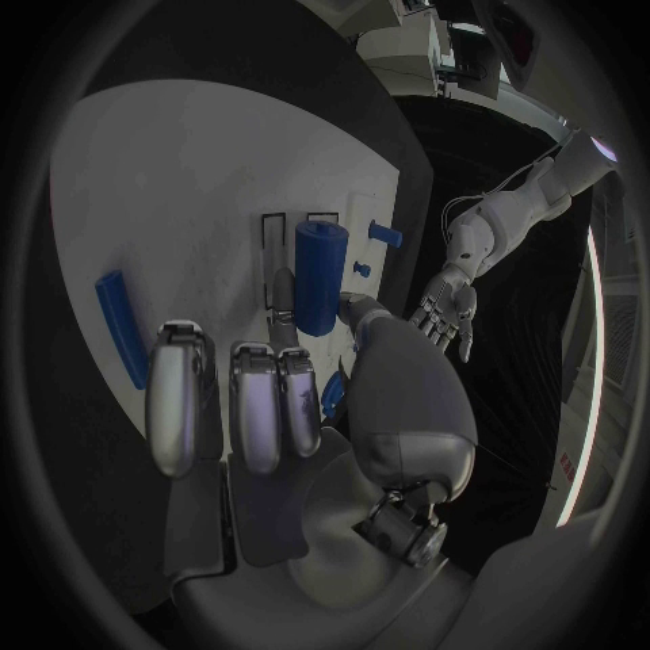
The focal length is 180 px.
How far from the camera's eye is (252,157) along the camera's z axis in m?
0.09

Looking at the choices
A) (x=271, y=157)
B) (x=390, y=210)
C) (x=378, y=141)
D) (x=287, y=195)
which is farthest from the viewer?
(x=390, y=210)

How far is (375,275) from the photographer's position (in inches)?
12.18

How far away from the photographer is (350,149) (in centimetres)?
15.6

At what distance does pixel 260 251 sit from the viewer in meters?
0.12

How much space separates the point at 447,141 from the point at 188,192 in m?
1.54

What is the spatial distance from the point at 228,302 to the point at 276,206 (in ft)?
0.21

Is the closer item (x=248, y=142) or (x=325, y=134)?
(x=248, y=142)

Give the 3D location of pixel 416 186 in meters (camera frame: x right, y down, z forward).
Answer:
(0.234, -0.269, 0.369)

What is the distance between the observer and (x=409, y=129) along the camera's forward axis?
0.25 m

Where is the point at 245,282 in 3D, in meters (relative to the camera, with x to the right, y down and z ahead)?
(-0.054, -0.023, 0.122)

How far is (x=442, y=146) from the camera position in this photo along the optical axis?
0.89 meters

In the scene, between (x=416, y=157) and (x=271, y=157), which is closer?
(x=271, y=157)

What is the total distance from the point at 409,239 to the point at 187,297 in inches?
20.00

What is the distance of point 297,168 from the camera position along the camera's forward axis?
12.0 cm

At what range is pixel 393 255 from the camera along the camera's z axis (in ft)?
1.21

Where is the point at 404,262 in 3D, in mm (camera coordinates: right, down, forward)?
(228, -133, 466)

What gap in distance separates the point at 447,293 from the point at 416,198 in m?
0.23

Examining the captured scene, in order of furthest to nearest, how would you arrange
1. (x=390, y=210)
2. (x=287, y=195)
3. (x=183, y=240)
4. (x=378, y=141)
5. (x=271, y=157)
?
(x=390, y=210), (x=378, y=141), (x=287, y=195), (x=271, y=157), (x=183, y=240)

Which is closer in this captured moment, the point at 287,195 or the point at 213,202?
the point at 213,202

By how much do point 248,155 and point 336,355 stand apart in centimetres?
24.9

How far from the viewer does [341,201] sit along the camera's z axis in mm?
173

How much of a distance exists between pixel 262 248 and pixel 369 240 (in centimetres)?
17.1
